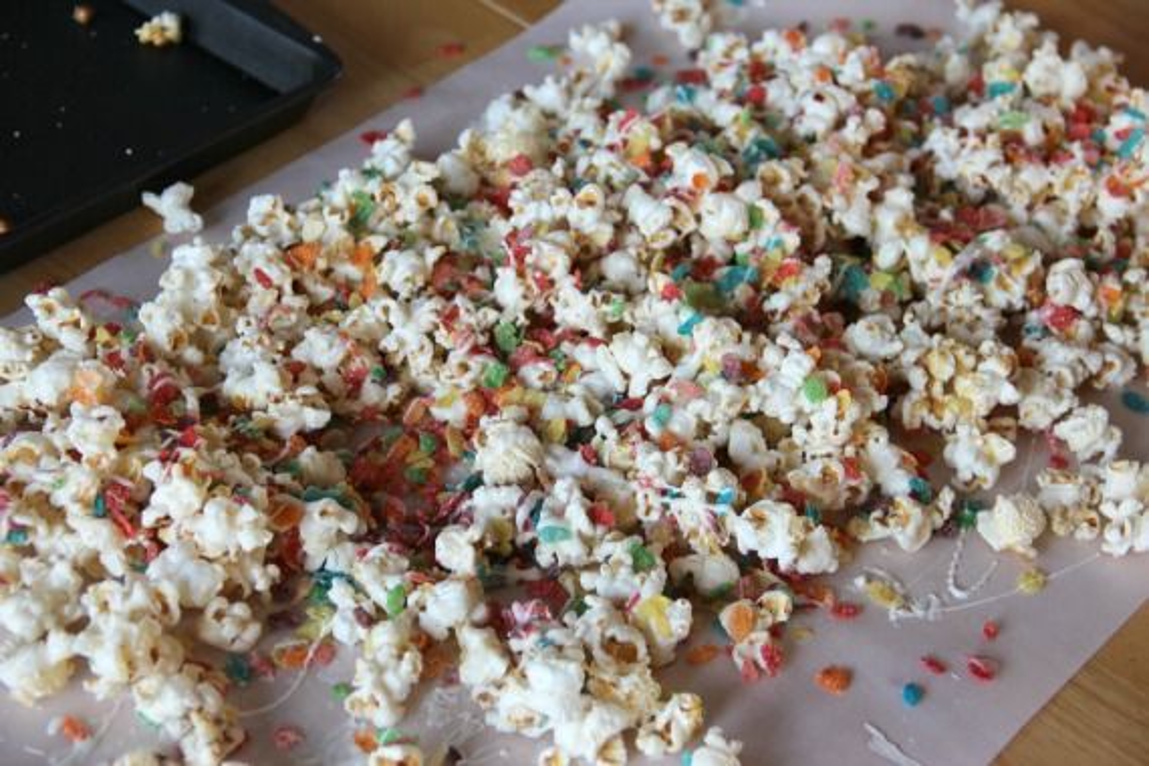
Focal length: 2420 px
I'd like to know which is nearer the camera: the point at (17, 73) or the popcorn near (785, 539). the popcorn near (785, 539)
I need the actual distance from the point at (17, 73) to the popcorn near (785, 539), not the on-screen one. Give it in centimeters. 28.2 centimetres
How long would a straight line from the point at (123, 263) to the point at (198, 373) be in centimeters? 5.7 centimetres
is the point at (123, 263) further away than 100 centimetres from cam no
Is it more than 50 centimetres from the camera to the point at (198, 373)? yes
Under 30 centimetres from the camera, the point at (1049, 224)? no
